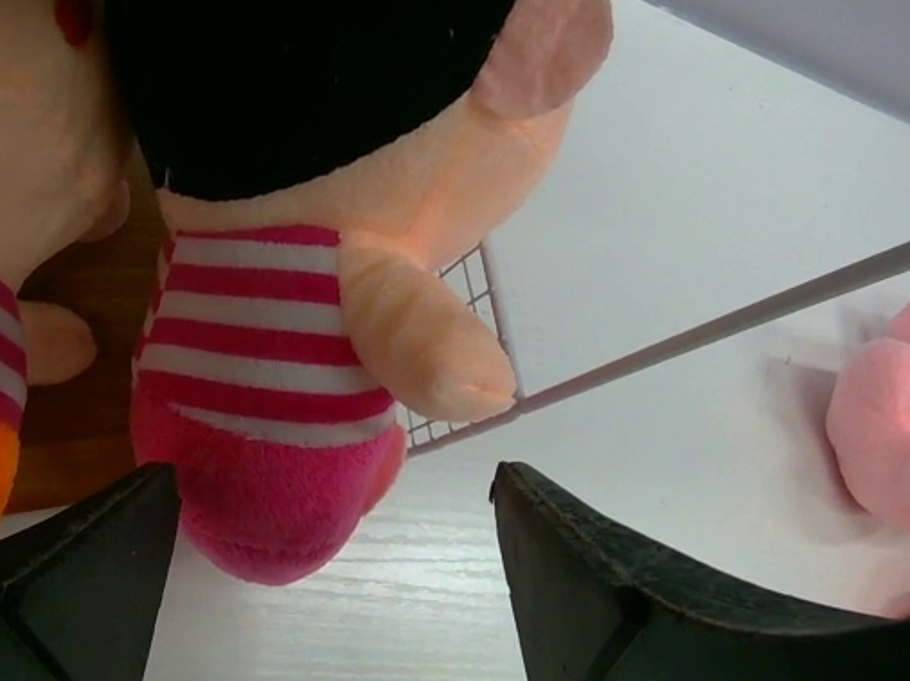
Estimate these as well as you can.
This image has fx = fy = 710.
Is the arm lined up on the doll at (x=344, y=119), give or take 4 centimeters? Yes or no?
no

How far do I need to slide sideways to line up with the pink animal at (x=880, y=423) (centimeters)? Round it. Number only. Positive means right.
+24

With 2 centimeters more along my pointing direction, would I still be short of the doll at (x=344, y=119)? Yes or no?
yes

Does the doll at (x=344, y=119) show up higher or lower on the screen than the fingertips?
higher

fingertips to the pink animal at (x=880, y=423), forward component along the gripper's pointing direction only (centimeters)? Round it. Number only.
11

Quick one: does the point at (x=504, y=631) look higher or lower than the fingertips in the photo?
lower

